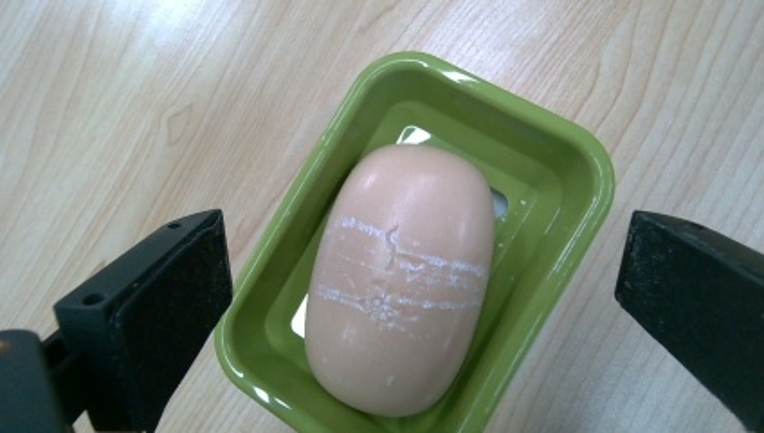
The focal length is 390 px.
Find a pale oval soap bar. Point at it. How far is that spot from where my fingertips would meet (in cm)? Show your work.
Where the fingertips would meet: at (417, 223), depth ~ 11.2 cm
Pale oval soap bar: at (399, 282), depth ~ 12.2 cm
Ahead = object depth - fingertip depth = 12.2 - 11.2 = 1.0 cm
Right of the fingertips ~ -0.5 cm
Down from the fingertips ~ 1.8 cm
Straight-line distance = sqrt(ahead**2 + right**2 + down**2) = sqrt(1.0**2 + (-0.5)**2 + 1.8**2) = 2.1 cm
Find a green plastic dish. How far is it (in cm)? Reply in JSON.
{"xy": [417, 101], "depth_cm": 14.7}
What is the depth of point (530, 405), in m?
0.147
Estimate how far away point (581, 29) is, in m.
0.160
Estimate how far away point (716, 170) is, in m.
0.146
